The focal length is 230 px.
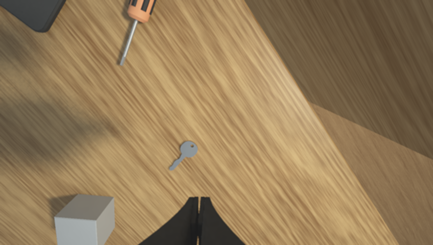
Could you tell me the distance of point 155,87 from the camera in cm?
25.9

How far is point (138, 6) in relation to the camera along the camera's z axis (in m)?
0.22

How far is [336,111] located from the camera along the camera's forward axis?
86.8 cm

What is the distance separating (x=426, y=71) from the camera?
349 mm

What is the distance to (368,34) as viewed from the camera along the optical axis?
16.35 inches

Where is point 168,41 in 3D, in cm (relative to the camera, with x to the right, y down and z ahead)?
(-5.2, -8.7, 24.6)

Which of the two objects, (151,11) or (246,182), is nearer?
(151,11)

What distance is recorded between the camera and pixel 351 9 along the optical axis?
1.364ft

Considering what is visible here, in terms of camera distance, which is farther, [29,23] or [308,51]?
[308,51]

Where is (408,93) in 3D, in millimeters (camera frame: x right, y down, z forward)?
(354, -53, 421)

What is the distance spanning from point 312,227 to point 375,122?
0.46 metres

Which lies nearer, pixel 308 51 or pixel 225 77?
pixel 225 77

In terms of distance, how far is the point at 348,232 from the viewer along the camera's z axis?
30.9 centimetres

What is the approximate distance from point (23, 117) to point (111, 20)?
0.518 feet

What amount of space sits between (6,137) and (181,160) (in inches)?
8.39

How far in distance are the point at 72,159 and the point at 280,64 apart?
27.5 cm

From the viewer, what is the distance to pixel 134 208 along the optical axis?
0.30 meters
